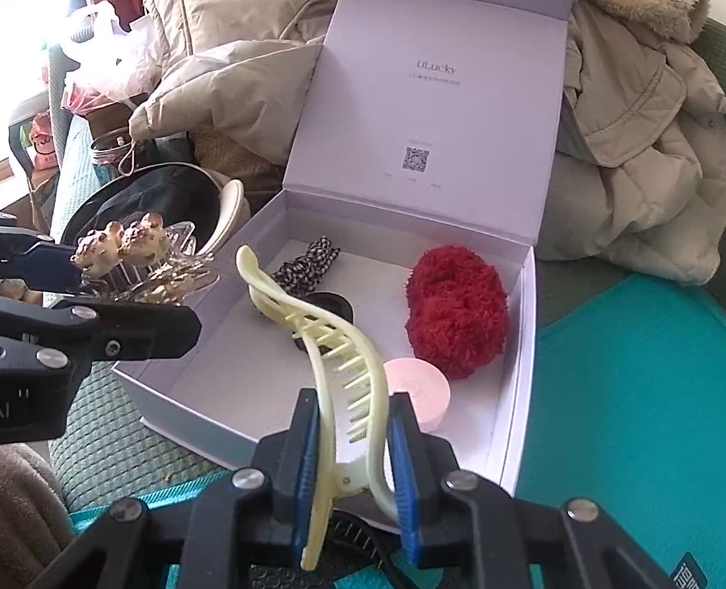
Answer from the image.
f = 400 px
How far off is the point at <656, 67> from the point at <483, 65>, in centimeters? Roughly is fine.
24 centimeters.
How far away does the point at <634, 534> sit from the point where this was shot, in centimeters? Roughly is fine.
19 centimeters.
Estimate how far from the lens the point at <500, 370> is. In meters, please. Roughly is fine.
0.27 meters.
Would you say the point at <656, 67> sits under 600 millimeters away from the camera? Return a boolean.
True
